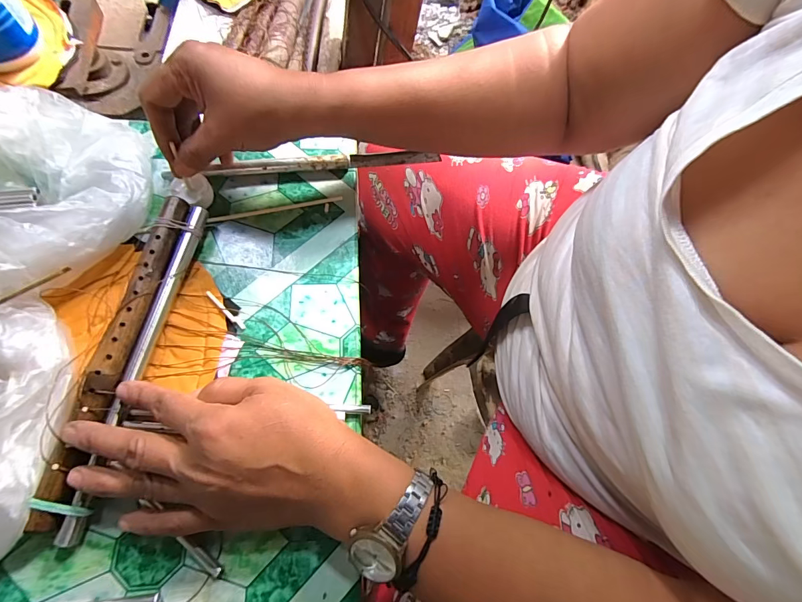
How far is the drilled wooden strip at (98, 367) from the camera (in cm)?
25.8
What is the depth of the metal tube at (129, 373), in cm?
26.5
